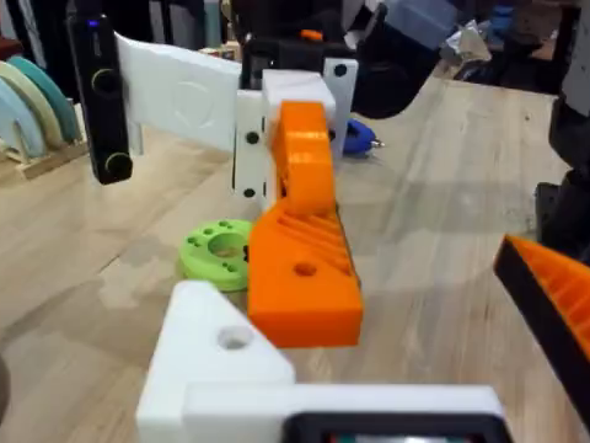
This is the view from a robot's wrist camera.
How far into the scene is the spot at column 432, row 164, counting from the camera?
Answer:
23.9in
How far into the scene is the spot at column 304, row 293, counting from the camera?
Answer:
5.9in
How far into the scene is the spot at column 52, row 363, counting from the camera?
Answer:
12.9in
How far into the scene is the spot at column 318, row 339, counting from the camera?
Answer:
5.9in
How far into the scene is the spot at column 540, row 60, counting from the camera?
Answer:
71.4in
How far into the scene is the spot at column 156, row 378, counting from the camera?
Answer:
4.8in
